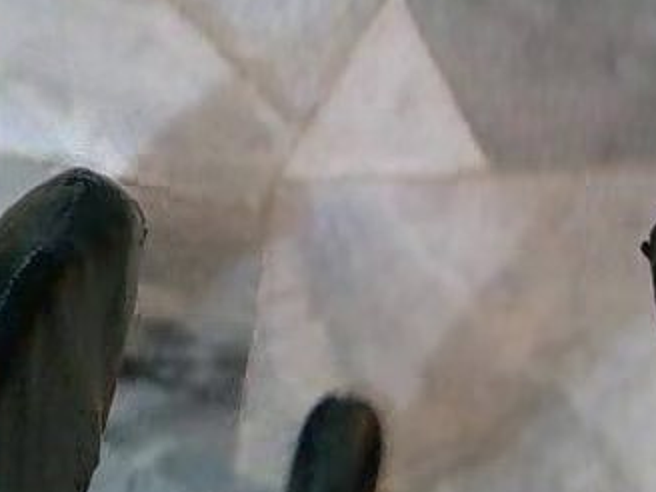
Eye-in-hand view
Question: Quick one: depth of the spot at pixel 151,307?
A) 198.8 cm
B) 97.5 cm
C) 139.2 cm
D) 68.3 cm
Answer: D) 68.3 cm

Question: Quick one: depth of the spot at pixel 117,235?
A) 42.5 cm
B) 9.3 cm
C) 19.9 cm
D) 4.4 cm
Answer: B) 9.3 cm

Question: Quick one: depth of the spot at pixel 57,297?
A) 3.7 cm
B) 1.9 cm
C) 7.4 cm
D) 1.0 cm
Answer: C) 7.4 cm

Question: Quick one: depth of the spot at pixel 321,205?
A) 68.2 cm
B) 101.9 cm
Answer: A) 68.2 cm

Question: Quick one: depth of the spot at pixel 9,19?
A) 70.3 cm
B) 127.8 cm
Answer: A) 70.3 cm

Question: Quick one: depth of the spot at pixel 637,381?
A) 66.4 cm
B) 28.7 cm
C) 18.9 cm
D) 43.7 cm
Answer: A) 66.4 cm

